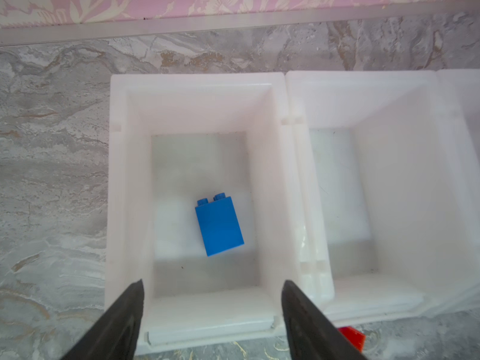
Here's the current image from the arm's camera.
Q1. Is the gripper pointing at the blue square lego at (222, 235) tightly enough, meaning within 13 mm?
A1. No

Q2. how far ahead along the gripper direction is the blue square lego at (222, 235)
A2. 66 mm

